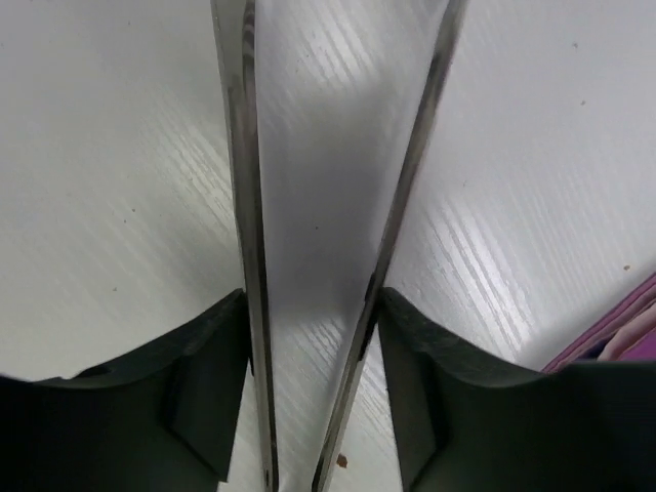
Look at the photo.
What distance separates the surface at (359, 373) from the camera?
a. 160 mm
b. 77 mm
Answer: a
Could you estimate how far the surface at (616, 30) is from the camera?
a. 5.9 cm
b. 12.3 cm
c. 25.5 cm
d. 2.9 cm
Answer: b
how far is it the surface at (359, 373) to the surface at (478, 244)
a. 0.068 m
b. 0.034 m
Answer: a
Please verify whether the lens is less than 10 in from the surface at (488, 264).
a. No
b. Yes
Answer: b
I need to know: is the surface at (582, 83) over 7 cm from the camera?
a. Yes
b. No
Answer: a
